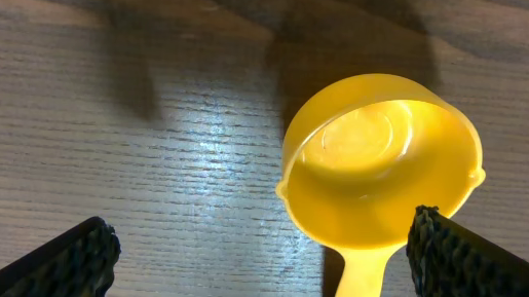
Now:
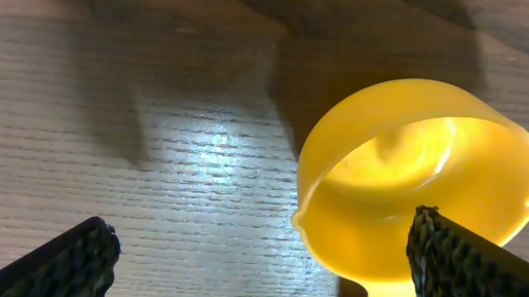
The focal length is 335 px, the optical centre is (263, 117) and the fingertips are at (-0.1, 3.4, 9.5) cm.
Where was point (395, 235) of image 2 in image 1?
[368, 211]
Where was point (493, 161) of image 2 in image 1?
[444, 144]
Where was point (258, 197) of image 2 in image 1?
[250, 181]
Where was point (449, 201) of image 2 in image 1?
[411, 180]
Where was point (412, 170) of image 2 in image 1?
[380, 154]
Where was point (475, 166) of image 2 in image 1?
[430, 149]
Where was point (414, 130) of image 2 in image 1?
[380, 117]
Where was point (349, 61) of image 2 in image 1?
[325, 61]
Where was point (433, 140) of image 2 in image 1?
[397, 127]
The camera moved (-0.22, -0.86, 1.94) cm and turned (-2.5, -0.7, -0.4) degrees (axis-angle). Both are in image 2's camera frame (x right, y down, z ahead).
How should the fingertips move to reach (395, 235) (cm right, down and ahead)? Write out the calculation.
Same point in image 1: (368, 211)
Lens distortion: small
Without the rotation = (368, 211) rotated by (2.5, 0.7, 0.4) degrees = (371, 196)
Parallax in y = 196 − 235 = -39 px
Pixels from centre = 196 − 117 = 79 px
Depth = (focal length × move down − pixels from centre × move ahead) / parallax = (335 × (-0.86) − 79 × 1.94) / (-39) = (-288.1 − 153.26) / (-39) = -441.36 / (-39) = 11.3 cm
Right of the camera = (x − centre x) × depth / focal length = (395 − 263) × 11.3 / 335 = 4.5 cm
Down from the camera = (y − centre y) × depth / focal length = (235 − 117) × 11.3 / 335 = 4.0 cm
From the fingertips = (right, down, depth) − fingertips = (4.5, 4.0, 11.3) − (-0.1, 3.4, 9.5) = (4.6, 0.6, 1.8) cm
Would the fingertips close on that exact spot? maybe
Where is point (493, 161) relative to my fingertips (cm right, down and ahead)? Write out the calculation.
Same point in image 1: (444, 144)
Lens distortion: small
Without the rotation = (444, 144) rotated by (2.5, 0.7, 0.4) degrees = (449, 131)
Parallax in x = 449 − 493 = -44 px
Pixels from centre = 449 − 263 = 186 px
Depth = (focal length × move right − pixels from centre × move ahead) / parallax = (335 × (-0.22) − 186 × 1.94) / (-44) = (-73.7 − 360.84) / (-44) = -434.54 / (-44) = 9.9 cm
Right of the camera = (x − centre x) × depth / focal length = (493 − 263) × 9.9 / 335 = 6.8 cm
Down from the camera = (y − centre y) × depth / focal length = (161 − 117) × 9.9 / 335 = 1.3 cm
From the fingertips = (right, down, depth) − fingertips = (6.8, 1.3, 9.9) − (-0.1, 3.4, 9.5) = (6.9, -2.1, 0.4) cm
Would the fingertips close on that exact spot? no
